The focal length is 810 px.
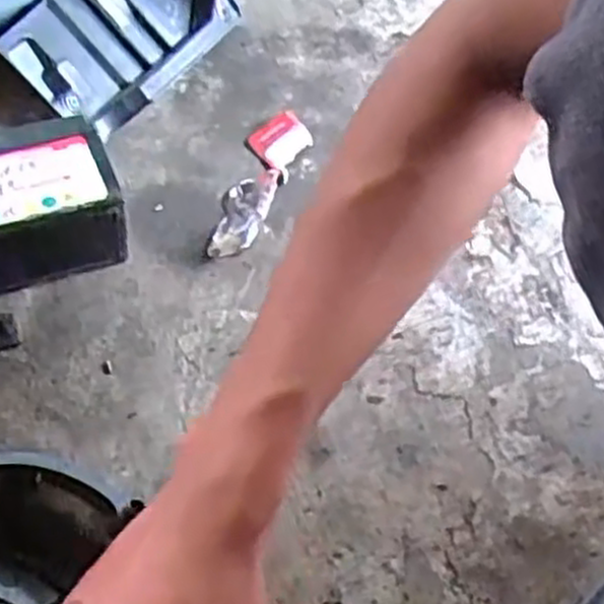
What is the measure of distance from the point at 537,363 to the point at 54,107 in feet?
1.291

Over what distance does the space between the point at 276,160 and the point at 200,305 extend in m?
0.149

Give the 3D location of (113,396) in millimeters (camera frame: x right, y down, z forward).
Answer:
(-116, 58, 497)

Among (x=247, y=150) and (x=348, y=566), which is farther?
(x=247, y=150)

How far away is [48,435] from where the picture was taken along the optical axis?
0.476 meters

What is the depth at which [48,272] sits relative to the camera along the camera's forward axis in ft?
1.725

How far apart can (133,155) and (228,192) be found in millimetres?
80

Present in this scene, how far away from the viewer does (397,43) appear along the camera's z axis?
0.726 metres

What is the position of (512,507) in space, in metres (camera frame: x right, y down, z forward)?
(0.123, 0.120, 0.489)

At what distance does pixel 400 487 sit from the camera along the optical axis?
48.9 centimetres

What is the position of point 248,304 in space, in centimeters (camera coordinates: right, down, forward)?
(-3.7, 0.1, 55.1)

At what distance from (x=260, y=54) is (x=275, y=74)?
0.027 m

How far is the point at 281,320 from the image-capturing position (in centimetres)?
34.2

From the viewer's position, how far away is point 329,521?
47.2cm

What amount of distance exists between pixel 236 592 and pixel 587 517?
25.9 cm

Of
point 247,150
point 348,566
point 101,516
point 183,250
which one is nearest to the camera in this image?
point 101,516

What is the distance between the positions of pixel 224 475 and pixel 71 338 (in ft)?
0.745

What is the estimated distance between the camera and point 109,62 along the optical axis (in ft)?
2.105

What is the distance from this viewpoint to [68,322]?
52.1cm

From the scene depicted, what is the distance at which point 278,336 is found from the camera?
0.339 m

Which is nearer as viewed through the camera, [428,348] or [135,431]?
[135,431]

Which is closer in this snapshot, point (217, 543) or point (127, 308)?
point (217, 543)

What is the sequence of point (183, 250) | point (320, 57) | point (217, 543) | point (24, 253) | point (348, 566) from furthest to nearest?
point (320, 57) → point (183, 250) → point (24, 253) → point (348, 566) → point (217, 543)
